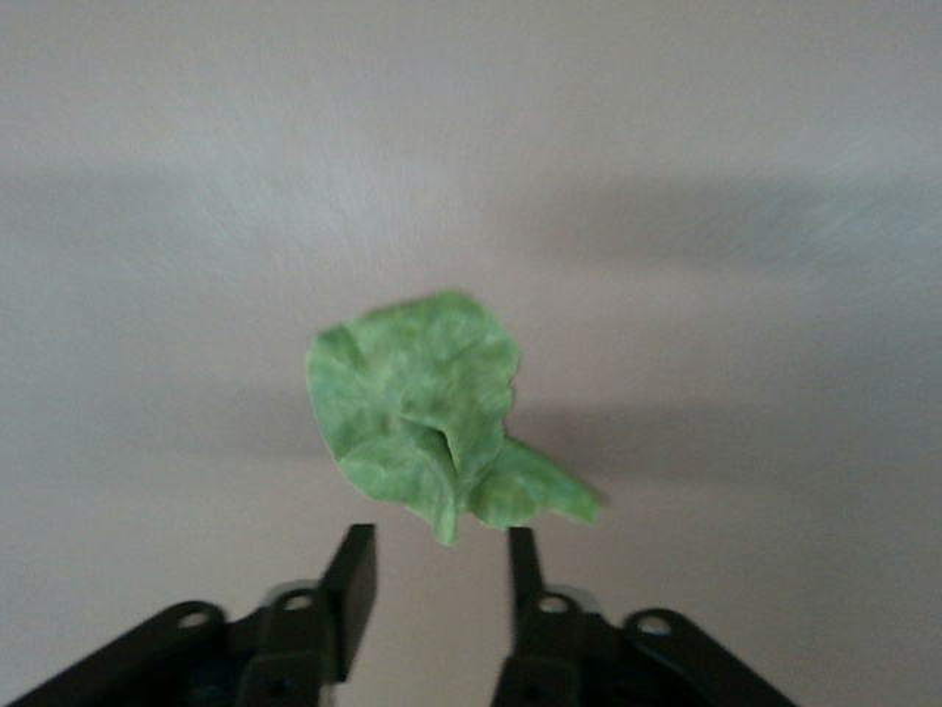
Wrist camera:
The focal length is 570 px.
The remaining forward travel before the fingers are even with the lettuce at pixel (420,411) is 89 millimetres.
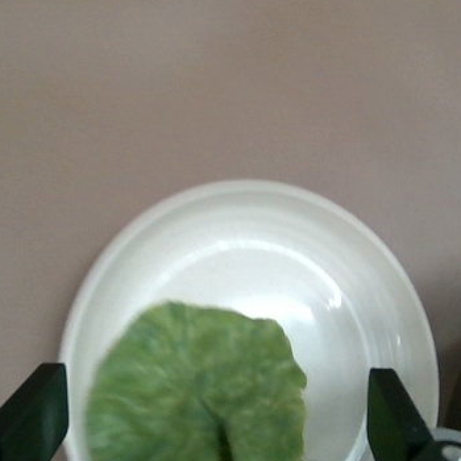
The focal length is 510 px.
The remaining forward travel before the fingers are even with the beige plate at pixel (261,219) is 134 millimetres.
